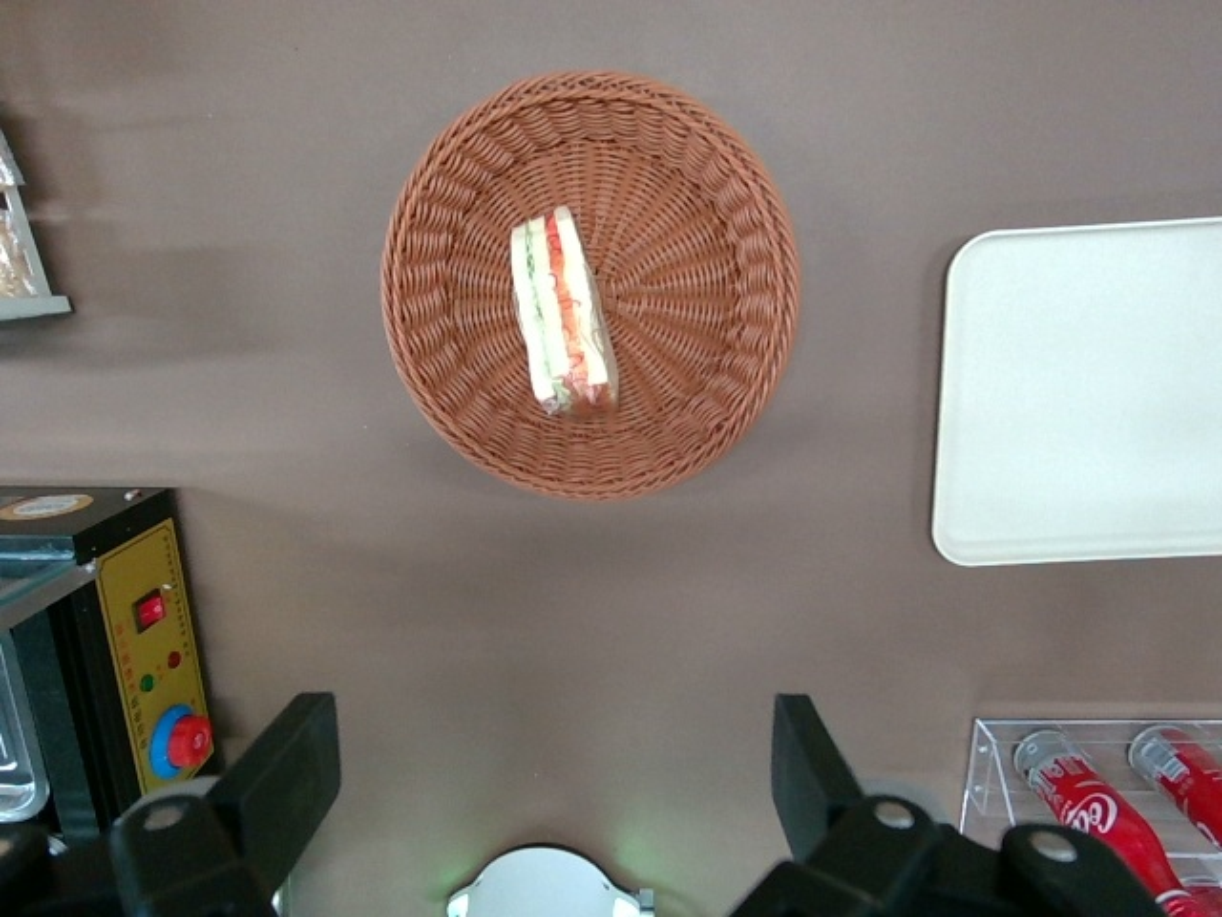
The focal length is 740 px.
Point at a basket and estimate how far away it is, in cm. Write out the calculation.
Position in the image: (680, 214)
Opposite edges: (589, 73), (589, 499)
Span in the image = 499 − 73 = 426 px
Real span ≈ 29.0 cm
Distance from the camera = focal length × real span / span in the image = 740 × 29.0 / 426 = 50.4 cm
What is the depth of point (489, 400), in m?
0.579
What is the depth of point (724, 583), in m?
0.631
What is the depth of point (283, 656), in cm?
66.5
